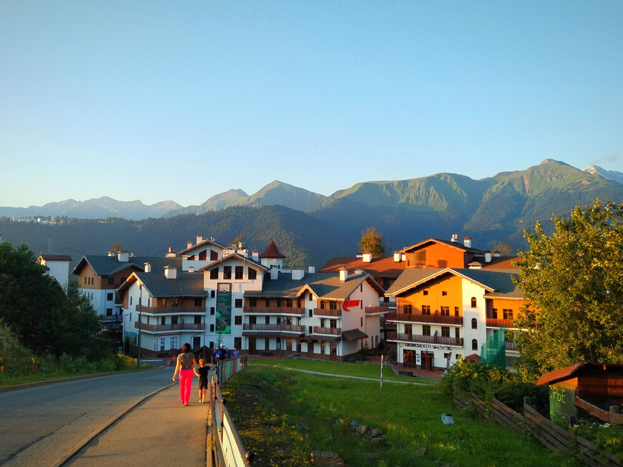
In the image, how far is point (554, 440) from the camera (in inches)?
638

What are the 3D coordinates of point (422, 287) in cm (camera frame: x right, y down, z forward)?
(1138, 562, 5199)

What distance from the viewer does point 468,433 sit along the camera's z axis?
19006mm

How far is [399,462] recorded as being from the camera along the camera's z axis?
557 inches

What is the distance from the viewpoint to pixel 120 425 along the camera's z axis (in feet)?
41.2

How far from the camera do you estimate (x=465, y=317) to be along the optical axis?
4892cm

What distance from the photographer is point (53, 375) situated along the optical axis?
26023 millimetres

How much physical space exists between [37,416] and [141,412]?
273cm

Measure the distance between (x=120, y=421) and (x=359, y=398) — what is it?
51.6ft

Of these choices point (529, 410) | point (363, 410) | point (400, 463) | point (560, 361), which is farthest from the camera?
point (560, 361)

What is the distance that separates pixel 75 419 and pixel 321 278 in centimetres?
5072

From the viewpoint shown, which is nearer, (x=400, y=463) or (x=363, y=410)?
(x=400, y=463)

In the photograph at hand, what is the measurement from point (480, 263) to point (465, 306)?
1832cm

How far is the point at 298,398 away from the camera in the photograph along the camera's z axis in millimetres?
23485

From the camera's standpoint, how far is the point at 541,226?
37.9 metres

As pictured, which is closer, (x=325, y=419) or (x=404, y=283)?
(x=325, y=419)

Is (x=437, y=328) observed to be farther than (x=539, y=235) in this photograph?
Yes

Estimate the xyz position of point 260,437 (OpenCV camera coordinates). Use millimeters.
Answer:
(-1218, 4807, 11838)

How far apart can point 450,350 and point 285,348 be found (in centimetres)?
2012

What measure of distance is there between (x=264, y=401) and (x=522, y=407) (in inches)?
502

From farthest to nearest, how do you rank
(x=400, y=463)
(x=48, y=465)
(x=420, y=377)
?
(x=420, y=377) → (x=400, y=463) → (x=48, y=465)

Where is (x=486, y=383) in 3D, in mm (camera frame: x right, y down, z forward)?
(9273, 7995, 27051)

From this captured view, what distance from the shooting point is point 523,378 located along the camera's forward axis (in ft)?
96.9
